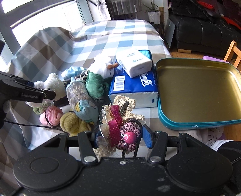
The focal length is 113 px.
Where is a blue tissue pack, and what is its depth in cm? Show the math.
Location: (134, 87)
Endpoints: (110, 86), (157, 86)
Apparent size = 157 - 110 = 47 px
True size ≈ 9.4 cm
Distance from the camera = focal length * true size / apparent size = 113 * 9.4 / 47 = 22.6 cm
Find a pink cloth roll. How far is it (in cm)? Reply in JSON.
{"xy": [51, 115], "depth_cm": 23.6}
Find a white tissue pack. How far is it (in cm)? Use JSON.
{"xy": [133, 62], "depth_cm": 20.9}
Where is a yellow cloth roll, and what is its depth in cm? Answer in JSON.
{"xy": [72, 124], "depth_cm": 21.0}
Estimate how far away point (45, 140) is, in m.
0.24
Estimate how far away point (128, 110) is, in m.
0.15
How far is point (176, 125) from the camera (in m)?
0.19
